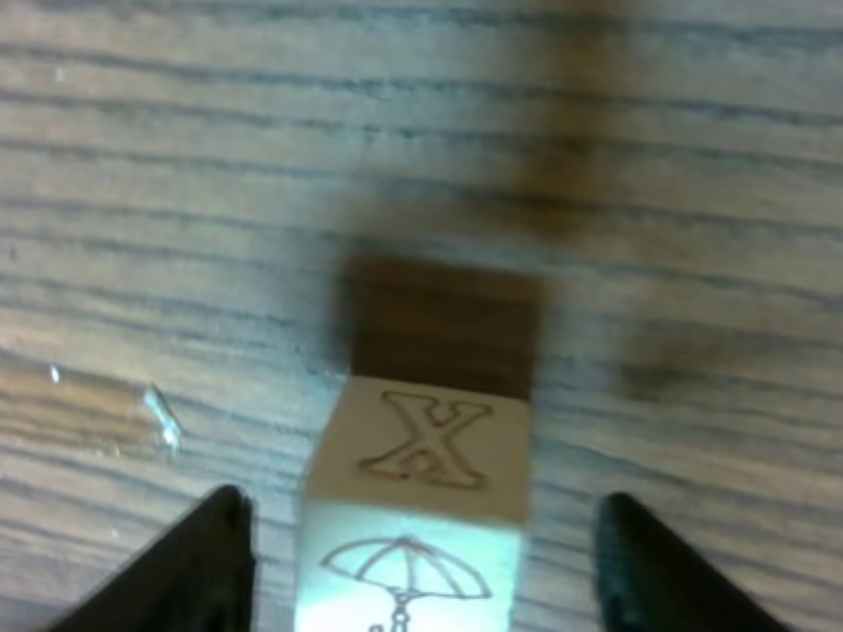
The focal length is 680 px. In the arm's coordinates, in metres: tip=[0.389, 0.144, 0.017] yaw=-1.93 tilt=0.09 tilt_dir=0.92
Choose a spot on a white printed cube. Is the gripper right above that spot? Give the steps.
White printed cube: at (416, 495)
Where the gripper would land: (439, 525)
Gap right in the picture ≈ -0.004 m
Gap up in the picture ≈ 0.009 m
Picture right, in the arm's axes = (cos(yaw), sin(yaw)) = (cos(-1.93), sin(-1.93)) = (-0.352, -0.936)
Picture up, in the arm's axes = (-sin(yaw), cos(yaw)) = (0.936, -0.352)
Move = gap right × picture right + gap up × picture up = -0.004 × (-0.352, -0.936) + 0.009 × (0.936, -0.352) = (0.010, 0.001) m
New position = tip + move = (0.389, 0.144) + (0.010, 0.001) = (0.399, 0.145) m
Distance to move = √(0.010² + 0.001²) = 0.010 m
Lined up (within 0.02 m)? 0.010 < 0.02, so yes
